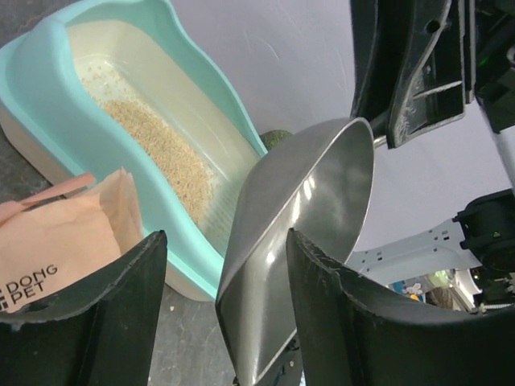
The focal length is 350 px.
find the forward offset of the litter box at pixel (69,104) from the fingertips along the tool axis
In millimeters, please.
That'd be 228mm.
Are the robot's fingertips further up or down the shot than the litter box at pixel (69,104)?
The robot's fingertips are further down in the shot.
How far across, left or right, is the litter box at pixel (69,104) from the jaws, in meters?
It comes to 0.170m to the left.
